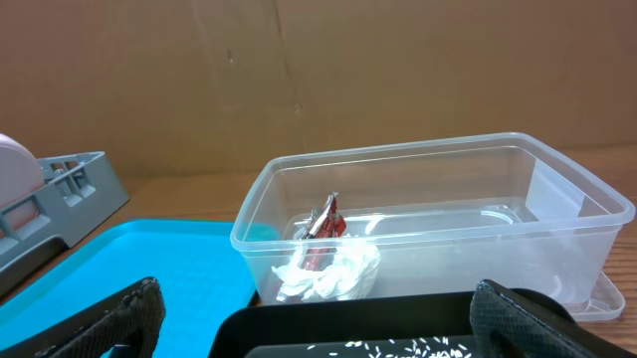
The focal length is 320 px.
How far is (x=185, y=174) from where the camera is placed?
0.715m

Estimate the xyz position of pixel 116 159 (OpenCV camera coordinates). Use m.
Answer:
(-0.453, -0.041, 0.730)

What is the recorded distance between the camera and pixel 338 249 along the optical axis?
0.254 meters

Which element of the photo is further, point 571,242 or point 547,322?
point 571,242

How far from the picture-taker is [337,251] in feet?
0.836

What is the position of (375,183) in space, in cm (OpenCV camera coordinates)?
(8.0, 0.8, 43.1)

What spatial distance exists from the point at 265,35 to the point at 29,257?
1.583 ft

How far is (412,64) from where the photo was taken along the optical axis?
0.532m

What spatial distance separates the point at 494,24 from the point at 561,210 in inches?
12.61

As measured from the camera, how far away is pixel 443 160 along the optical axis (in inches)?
15.93

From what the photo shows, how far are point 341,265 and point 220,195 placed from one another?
0.391 meters

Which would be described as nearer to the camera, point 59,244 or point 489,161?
point 489,161

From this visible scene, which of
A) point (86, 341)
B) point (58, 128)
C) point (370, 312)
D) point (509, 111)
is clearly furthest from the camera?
point (58, 128)

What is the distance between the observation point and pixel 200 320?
0.333 meters

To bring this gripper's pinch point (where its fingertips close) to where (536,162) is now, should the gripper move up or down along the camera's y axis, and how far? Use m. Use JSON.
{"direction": "up", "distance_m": 0.051}

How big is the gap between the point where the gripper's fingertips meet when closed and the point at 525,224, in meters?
0.214

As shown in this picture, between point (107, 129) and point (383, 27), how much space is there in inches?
23.79

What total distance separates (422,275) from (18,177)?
533mm

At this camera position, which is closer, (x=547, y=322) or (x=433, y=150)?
(x=547, y=322)

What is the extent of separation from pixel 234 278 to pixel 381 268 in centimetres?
19.8

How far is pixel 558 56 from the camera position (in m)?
0.493

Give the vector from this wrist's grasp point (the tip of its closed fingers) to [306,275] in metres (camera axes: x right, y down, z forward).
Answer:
(-0.008, 0.051, 0.186)

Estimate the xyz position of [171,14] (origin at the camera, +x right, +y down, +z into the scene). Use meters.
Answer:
(-0.250, -0.284, 0.556)

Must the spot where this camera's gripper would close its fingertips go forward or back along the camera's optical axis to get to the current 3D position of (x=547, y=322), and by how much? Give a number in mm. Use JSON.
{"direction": "back", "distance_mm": 28}

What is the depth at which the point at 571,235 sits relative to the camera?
238mm

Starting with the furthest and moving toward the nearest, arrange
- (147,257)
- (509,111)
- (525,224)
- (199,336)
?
(509,111) → (147,257) → (199,336) → (525,224)

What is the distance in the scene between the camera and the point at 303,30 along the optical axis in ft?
1.755
